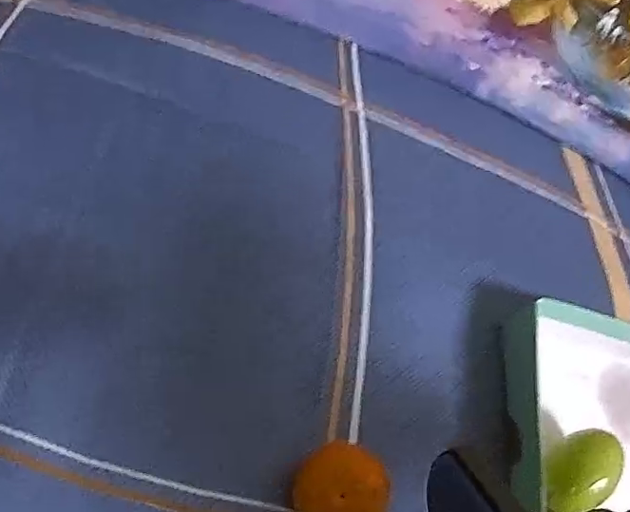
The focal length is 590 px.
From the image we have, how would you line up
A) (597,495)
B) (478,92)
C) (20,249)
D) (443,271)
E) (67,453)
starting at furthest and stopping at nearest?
(478,92) → (443,271) → (597,495) → (20,249) → (67,453)

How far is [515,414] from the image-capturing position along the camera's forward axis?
0.262m

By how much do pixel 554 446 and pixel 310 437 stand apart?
12.4 centimetres

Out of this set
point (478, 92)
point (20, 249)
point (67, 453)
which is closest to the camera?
point (67, 453)

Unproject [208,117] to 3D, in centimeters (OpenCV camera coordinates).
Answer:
(-5.1, -6.9, 28.1)

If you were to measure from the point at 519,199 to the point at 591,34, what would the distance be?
0.143 metres

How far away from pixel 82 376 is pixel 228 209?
0.101m

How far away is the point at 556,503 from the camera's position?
0.238 metres

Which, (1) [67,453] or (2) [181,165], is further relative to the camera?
(2) [181,165]

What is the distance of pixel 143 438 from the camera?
193 mm

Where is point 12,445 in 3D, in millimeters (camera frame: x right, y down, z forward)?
(-99, 65, 170)

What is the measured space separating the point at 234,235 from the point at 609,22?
1.065 ft

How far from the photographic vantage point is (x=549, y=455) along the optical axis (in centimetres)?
25.2

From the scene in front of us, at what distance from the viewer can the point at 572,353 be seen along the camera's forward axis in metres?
0.313

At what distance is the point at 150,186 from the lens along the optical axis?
246 mm

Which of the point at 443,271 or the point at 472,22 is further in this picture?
the point at 472,22

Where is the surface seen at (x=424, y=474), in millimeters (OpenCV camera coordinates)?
(50, 92, 238)

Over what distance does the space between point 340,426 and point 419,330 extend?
0.216 feet

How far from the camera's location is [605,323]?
0.991 feet

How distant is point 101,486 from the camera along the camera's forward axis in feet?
0.582

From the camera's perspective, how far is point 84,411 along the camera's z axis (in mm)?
187

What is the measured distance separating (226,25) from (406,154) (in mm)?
130

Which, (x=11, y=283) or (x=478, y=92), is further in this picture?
(x=478, y=92)
